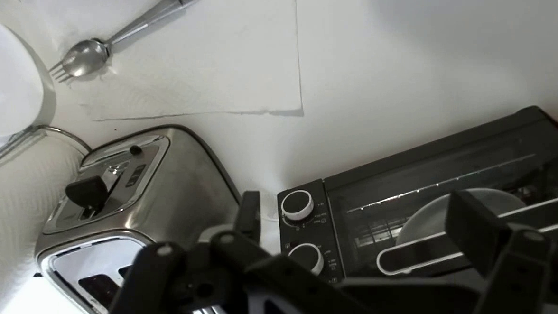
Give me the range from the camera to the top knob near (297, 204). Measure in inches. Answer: Roughly 17.6 inches.
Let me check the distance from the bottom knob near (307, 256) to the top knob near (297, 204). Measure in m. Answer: I get 0.081 metres.
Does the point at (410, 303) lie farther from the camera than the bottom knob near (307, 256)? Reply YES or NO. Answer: NO
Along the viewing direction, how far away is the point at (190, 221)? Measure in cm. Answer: Looks like 38.5 centimetres.
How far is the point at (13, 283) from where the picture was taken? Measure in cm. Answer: Estimated at 35.5 centimetres.
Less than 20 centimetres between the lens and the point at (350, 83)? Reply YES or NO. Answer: NO
